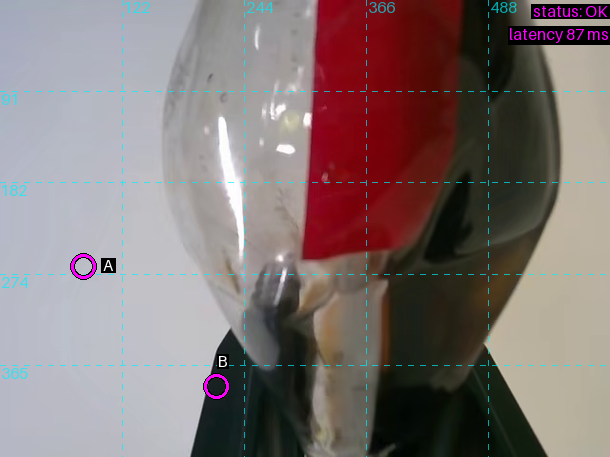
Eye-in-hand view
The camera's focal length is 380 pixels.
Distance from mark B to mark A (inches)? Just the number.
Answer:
11.9
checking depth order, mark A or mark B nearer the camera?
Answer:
mark B
